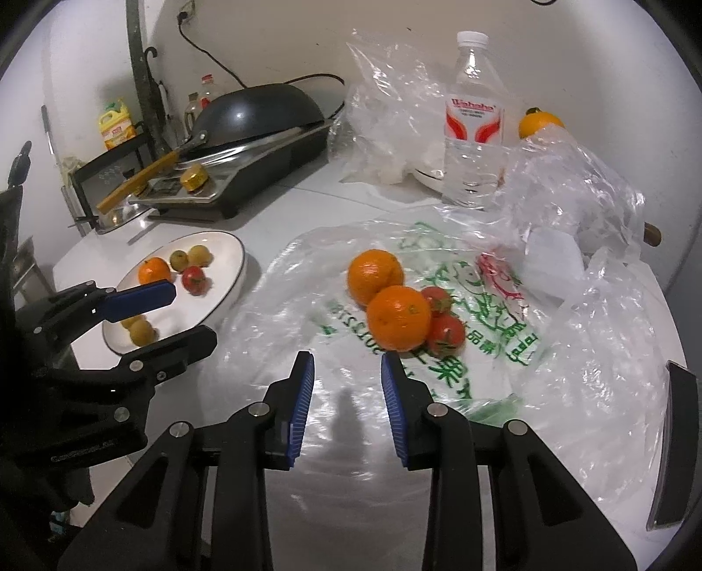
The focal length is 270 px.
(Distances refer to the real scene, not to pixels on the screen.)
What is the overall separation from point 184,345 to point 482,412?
17.4 centimetres

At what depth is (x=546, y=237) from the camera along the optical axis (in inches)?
6.23

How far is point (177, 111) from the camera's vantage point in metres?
0.740

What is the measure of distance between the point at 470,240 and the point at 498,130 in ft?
0.394

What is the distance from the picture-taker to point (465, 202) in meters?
0.260

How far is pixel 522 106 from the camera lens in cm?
37.0

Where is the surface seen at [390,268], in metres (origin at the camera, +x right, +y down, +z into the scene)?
(0.031, -0.014, 0.192)

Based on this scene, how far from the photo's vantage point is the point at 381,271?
0.191m

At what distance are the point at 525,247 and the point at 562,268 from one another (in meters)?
0.043

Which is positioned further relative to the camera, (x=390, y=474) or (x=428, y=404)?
(x=390, y=474)

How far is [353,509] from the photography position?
11.0 cm

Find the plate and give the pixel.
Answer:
(233,272)

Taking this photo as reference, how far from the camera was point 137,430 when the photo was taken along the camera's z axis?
2.73 inches

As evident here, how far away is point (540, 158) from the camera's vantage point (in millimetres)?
163

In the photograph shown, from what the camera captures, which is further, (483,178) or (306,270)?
(483,178)

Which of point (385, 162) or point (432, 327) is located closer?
point (432, 327)

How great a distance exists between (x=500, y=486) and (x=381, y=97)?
0.335m

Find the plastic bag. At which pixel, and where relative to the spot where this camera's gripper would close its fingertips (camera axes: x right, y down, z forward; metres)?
(272, 351), offset (-0.055, 0.010, 0.055)

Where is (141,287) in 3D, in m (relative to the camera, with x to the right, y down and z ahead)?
(-0.135, 0.001, 0.140)
